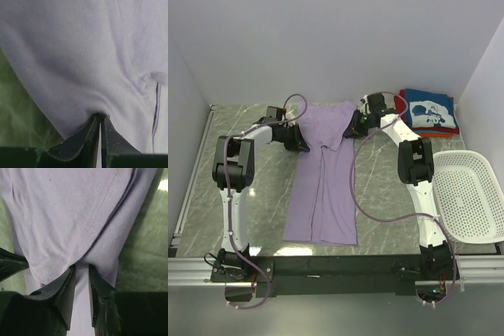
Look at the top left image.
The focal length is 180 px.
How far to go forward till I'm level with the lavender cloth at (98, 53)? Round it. 2 cm
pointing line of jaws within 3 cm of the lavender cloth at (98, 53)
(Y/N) N
